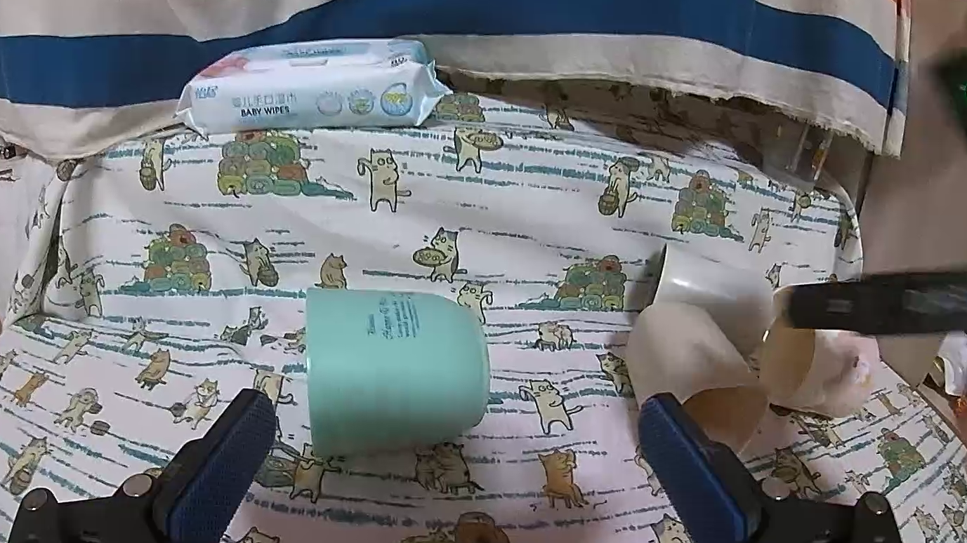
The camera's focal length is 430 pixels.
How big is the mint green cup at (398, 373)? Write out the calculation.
Real span ≈ 8.2 cm
Edge pixels: (396, 291), (400, 450)
Apparent span = √((400 − 396)² + (450 − 291)²) = 159 px
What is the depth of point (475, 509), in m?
0.196
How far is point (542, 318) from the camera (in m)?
0.377
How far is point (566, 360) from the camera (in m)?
0.324
